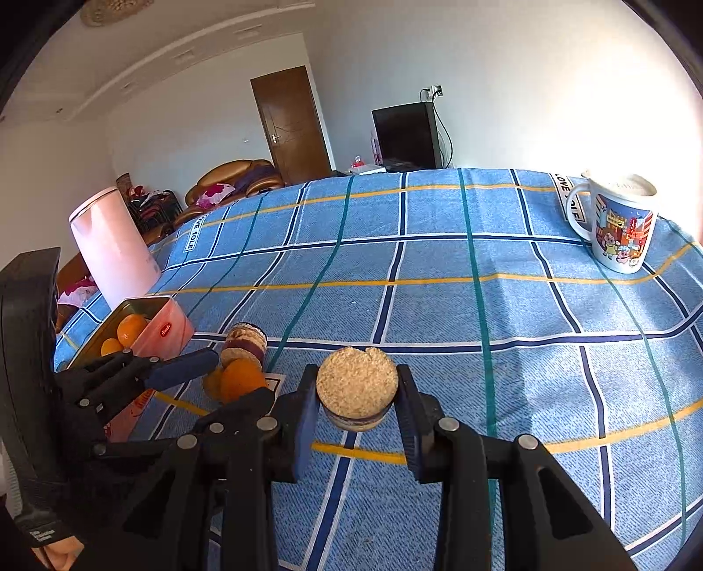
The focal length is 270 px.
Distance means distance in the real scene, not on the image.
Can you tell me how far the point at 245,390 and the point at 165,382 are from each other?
0.056 m

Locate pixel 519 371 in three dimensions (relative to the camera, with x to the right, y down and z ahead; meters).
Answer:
(0.103, 0.043, 0.143)

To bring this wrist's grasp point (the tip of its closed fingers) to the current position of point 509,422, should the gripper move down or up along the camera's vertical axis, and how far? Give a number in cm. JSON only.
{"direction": "down", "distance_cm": 3.0}

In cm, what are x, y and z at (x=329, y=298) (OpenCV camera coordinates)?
(-2.3, -0.4, 25.1)

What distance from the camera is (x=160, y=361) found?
14.0cm

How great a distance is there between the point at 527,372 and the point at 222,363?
208 mm

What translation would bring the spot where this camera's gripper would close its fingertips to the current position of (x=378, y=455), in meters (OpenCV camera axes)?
(0.012, 0.046, 0.000)

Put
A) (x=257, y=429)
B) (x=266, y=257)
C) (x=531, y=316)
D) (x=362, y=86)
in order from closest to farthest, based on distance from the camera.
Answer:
(x=257, y=429)
(x=531, y=316)
(x=266, y=257)
(x=362, y=86)

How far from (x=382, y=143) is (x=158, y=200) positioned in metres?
3.261

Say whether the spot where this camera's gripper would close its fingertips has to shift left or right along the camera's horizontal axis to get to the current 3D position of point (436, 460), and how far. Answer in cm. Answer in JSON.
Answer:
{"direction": "right", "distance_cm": 2.2}

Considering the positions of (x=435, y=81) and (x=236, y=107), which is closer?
(x=435, y=81)

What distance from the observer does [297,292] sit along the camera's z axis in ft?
0.886

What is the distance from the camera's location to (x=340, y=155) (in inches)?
140.13

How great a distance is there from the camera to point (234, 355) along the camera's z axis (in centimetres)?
17.7

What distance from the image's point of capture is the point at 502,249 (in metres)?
0.254

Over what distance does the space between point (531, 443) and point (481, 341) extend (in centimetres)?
11.7

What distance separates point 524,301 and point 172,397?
310mm

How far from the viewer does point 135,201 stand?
2.754m

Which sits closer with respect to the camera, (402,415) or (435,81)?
(402,415)

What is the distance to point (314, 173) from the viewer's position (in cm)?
407.4

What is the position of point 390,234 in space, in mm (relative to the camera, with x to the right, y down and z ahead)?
(42, -80, 310)

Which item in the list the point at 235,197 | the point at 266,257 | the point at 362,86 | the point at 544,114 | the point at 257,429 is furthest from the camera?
the point at 235,197

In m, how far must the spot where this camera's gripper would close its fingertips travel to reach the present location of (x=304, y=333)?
0.103

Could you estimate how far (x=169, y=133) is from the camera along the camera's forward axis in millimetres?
2761

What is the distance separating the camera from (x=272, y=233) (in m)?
0.373

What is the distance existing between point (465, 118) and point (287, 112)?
134.65 inches

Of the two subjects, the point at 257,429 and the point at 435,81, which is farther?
the point at 435,81
